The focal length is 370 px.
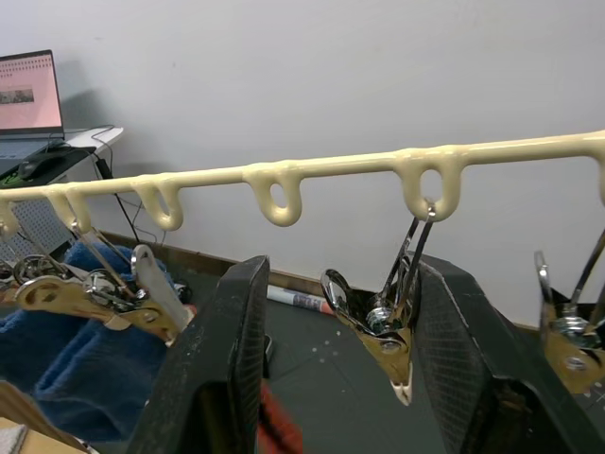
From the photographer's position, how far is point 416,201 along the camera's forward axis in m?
0.087

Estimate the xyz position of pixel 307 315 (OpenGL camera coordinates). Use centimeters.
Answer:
(2.1, -28.2, -112.9)

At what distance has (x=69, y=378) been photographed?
5.47 inches

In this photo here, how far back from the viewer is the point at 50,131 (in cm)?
101.4

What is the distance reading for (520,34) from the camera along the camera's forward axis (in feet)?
2.044

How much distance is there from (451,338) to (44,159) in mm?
1065

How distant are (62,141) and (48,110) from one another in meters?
0.101

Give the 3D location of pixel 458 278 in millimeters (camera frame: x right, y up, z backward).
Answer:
(35, -12, -80)

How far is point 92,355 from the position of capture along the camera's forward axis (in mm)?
139

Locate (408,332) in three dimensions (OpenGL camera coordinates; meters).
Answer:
(0.028, -0.029, -0.097)

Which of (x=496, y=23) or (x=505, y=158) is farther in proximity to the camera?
(x=496, y=23)

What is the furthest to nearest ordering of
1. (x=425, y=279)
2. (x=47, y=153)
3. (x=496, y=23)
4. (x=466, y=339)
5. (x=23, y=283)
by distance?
1. (x=47, y=153)
2. (x=496, y=23)
3. (x=23, y=283)
4. (x=425, y=279)
5. (x=466, y=339)

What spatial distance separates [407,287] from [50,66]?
115.4 centimetres

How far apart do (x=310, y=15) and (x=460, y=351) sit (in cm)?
80.0

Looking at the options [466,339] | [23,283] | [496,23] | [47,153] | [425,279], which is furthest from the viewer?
[47,153]

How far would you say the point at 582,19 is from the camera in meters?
0.581

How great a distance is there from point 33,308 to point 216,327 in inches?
3.69

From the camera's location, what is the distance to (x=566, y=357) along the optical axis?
9.7 centimetres

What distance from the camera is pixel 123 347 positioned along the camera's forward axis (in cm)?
14.1

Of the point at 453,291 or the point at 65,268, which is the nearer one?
the point at 453,291

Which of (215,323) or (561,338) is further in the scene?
(561,338)

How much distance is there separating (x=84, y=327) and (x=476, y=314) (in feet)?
0.444

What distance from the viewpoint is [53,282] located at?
0.123m
